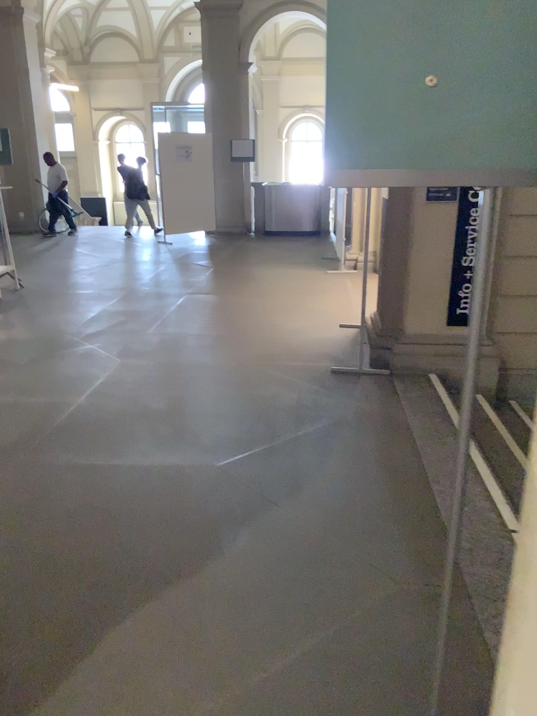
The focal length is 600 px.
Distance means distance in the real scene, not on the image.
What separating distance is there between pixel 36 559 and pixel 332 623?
115cm

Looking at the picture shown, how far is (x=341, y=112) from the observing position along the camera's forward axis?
85 cm

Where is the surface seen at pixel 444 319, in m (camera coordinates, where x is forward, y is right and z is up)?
(4.15, 1.22, 0.26)

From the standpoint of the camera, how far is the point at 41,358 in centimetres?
467

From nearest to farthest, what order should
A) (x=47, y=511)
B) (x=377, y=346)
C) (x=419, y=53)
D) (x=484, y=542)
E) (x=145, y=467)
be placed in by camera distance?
1. (x=419, y=53)
2. (x=484, y=542)
3. (x=47, y=511)
4. (x=145, y=467)
5. (x=377, y=346)

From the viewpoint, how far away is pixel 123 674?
1.77 meters

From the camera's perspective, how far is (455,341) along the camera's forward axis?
13.7 ft

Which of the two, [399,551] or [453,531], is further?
[399,551]

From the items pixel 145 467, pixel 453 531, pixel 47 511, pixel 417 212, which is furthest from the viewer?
pixel 417 212

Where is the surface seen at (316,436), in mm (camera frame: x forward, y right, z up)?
(3299, 257, -446)

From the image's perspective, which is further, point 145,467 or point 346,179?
point 145,467

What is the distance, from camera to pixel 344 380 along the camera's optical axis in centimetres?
409

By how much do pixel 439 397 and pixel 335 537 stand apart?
64.8 inches

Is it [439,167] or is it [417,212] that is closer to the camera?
[439,167]

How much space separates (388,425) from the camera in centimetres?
343

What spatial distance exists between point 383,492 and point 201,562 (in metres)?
0.92

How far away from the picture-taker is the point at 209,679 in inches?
68.9

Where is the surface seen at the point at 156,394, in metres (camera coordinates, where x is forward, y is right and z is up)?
(3.89, -0.74, -0.25)

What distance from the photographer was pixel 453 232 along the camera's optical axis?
395 cm

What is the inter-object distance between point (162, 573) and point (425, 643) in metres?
0.96

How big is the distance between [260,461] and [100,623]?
122cm

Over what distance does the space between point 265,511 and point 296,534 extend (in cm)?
21

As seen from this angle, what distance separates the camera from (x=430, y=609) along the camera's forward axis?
201cm
